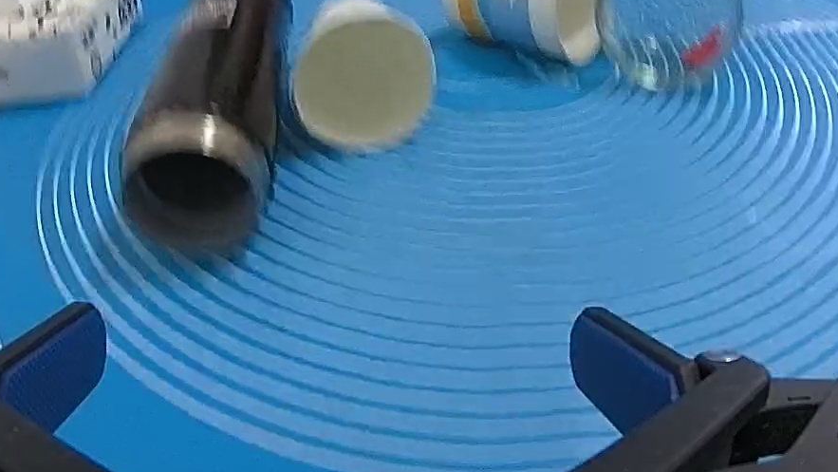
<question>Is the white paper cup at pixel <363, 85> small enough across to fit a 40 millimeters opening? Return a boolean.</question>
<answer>False</answer>
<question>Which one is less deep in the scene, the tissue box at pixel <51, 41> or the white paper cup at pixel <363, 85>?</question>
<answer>The white paper cup.</answer>
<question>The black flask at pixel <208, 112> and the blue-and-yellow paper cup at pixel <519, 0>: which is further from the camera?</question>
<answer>The blue-and-yellow paper cup.</answer>
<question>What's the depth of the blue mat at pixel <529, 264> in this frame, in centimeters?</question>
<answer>26.6 centimeters.</answer>
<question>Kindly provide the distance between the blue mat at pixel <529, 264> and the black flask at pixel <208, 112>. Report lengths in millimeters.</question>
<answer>139 millimeters.</answer>
